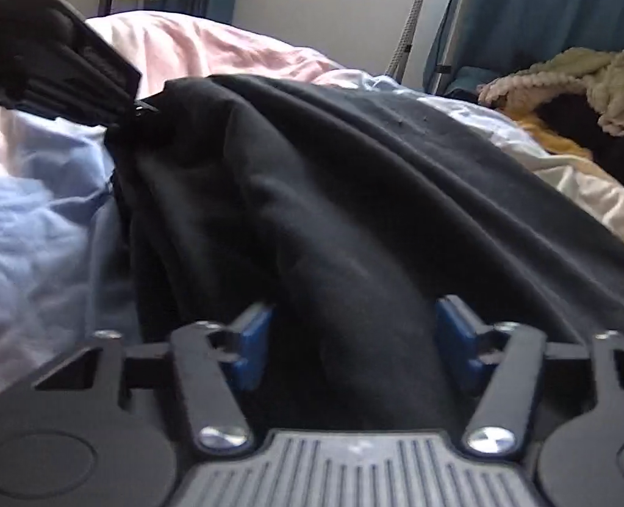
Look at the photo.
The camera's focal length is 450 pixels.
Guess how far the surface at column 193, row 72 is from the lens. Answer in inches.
Looks like 18.6 inches.
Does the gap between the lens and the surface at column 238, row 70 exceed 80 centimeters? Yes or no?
no
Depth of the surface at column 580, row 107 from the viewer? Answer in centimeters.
It's roughly 99.9 centimeters from the lens.
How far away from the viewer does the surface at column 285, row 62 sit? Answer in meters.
The camera is 0.517 meters from the surface at column 285, row 62.
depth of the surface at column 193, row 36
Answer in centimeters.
That's 52.7 centimeters.
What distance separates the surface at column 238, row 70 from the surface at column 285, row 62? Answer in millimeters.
That's roughly 62 millimeters.
